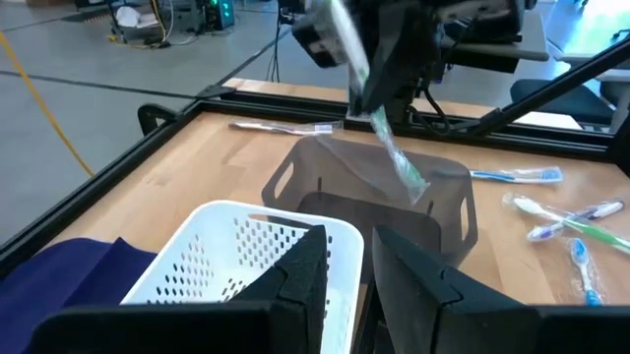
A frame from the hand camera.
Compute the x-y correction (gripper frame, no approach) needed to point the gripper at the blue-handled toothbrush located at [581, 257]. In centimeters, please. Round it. right: 28, down: 14
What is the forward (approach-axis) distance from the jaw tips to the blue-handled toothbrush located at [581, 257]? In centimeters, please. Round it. 20
